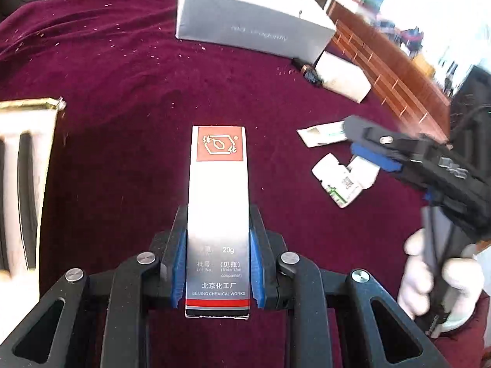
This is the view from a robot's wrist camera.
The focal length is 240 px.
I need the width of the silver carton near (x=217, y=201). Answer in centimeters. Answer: Somewhere near 2.5 cm.
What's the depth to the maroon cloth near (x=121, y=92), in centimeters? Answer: About 25.9 cm from the camera.
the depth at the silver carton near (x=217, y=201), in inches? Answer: 3.8 in from the camera.
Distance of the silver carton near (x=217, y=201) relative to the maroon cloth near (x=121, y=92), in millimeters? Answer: About 217 mm.
